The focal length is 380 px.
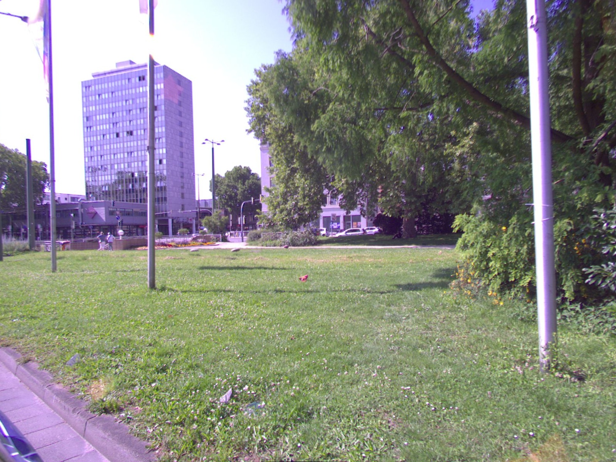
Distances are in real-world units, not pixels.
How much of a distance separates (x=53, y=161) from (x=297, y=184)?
746 inches

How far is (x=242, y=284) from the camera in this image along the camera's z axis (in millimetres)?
8889

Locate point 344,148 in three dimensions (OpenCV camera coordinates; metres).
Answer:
(0.72, -1.58, 7.60)

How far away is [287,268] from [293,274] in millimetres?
1431

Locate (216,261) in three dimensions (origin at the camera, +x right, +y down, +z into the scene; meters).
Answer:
(-3.50, 1.13, 14.66)

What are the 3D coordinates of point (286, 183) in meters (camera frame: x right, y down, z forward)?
(-1.83, -3.97, 32.71)

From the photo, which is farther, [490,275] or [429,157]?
[429,157]

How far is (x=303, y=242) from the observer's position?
30.2m

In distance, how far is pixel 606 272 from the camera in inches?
156

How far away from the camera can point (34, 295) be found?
8354 millimetres

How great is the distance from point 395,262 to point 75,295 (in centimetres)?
924

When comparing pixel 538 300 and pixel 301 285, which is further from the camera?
pixel 301 285

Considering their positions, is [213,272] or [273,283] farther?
[213,272]

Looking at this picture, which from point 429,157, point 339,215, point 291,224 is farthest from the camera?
point 339,215

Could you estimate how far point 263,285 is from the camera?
8813 mm

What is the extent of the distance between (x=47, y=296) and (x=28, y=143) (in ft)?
86.8

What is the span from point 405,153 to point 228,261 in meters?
7.10

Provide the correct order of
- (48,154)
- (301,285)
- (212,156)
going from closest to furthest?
(301,285), (48,154), (212,156)

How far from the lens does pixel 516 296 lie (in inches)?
221

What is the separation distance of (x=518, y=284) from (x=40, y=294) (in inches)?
377

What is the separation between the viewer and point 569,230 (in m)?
4.16

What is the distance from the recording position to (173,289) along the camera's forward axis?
337 inches

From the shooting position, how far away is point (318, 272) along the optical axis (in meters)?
10.5
